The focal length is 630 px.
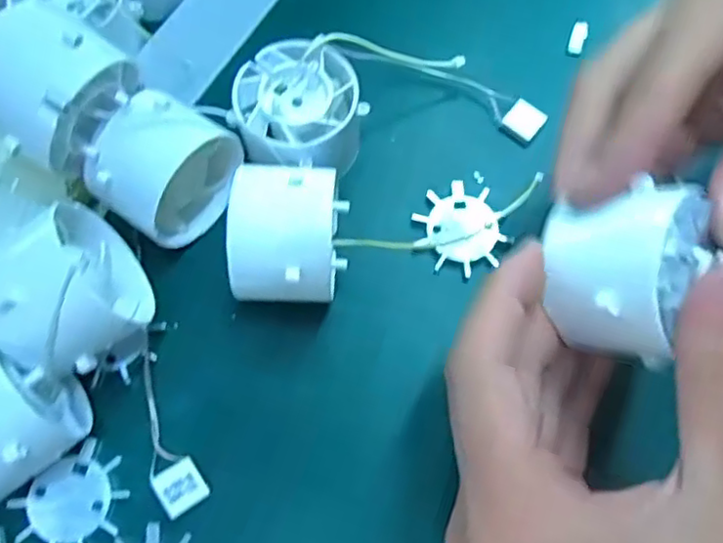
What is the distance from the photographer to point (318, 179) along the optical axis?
23.3 cm

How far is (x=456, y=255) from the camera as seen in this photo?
0.256 metres

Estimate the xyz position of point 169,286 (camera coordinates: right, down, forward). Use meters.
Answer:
(-0.077, 0.006, 0.251)

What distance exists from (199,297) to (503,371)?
0.135 metres

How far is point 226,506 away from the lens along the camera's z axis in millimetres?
225

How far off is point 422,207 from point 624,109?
0.097 metres

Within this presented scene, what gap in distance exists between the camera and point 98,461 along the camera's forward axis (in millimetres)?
228

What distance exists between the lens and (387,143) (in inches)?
11.03

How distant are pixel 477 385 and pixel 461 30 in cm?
25.3

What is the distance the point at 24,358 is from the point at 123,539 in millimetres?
72

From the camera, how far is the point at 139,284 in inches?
9.36

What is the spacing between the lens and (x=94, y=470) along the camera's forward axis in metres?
0.227

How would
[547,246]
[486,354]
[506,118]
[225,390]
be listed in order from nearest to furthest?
[486,354] → [547,246] → [225,390] → [506,118]

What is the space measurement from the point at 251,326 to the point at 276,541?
8.1 centimetres

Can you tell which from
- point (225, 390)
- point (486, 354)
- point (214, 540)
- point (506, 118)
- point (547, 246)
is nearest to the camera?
point (486, 354)

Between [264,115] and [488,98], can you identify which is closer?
[264,115]

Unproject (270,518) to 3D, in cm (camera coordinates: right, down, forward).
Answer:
(-3.3, 8.9, 22.6)

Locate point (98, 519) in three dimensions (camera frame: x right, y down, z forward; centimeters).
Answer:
(-9.3, 8.7, 22.1)

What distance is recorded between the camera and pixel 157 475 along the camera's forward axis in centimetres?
22.3

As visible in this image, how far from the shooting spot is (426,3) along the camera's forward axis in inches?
13.84

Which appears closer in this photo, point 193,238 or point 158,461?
point 158,461
